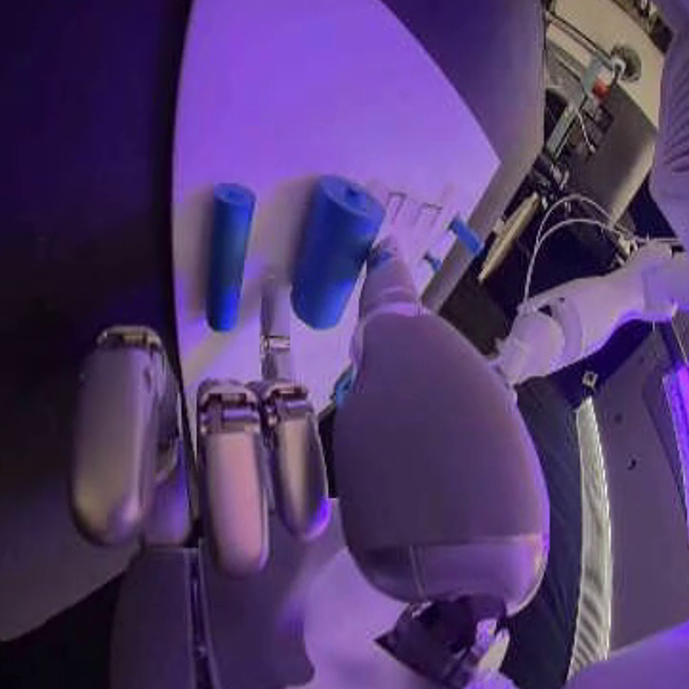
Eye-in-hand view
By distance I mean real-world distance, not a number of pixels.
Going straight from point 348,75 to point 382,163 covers 5.2 cm.
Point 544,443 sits 179.3 cm from the camera.
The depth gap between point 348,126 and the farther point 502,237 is 139.6 cm.
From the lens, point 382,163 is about 13.0 cm away.
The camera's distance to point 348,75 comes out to 8.2 cm.
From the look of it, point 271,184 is 9.3 cm from the camera.
